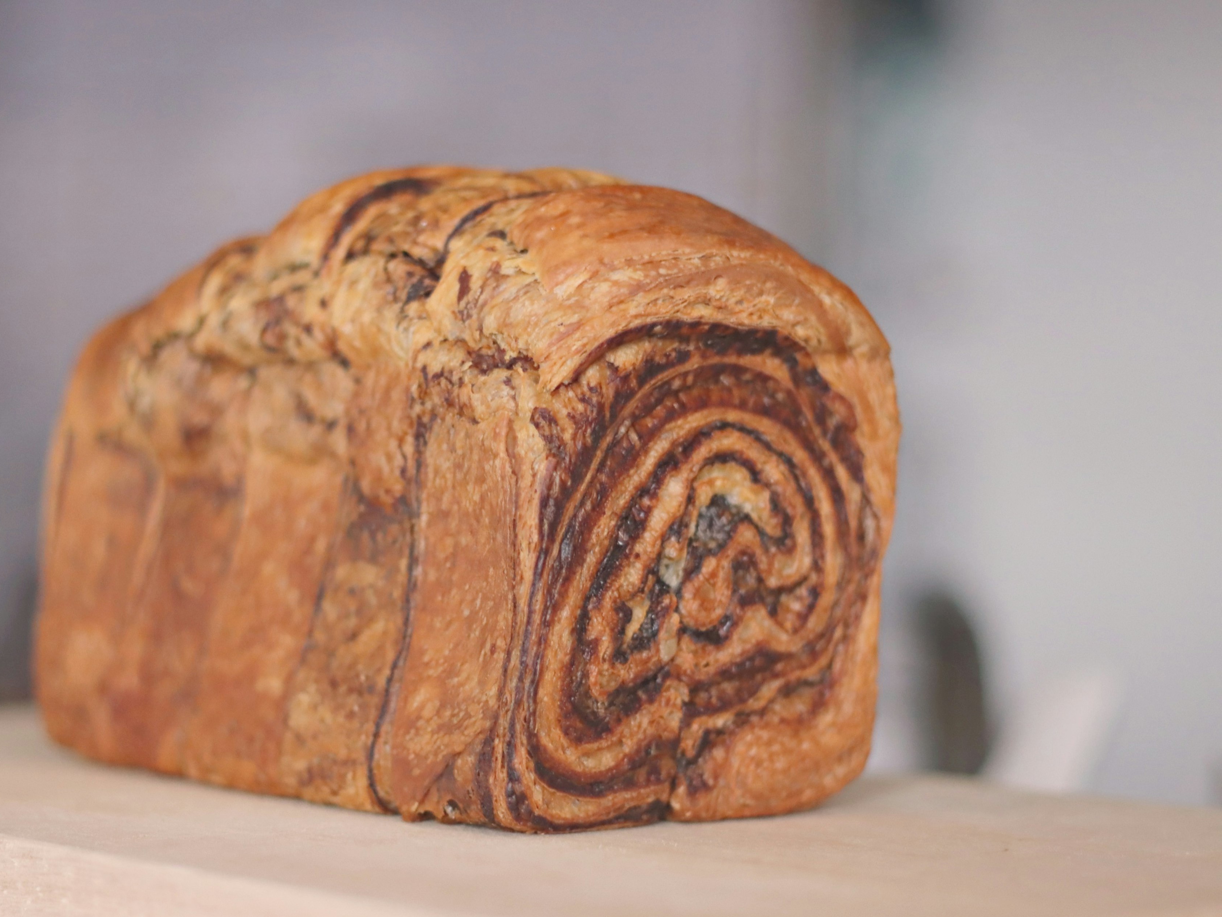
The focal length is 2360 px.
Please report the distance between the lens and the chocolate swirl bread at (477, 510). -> 19.8 in.
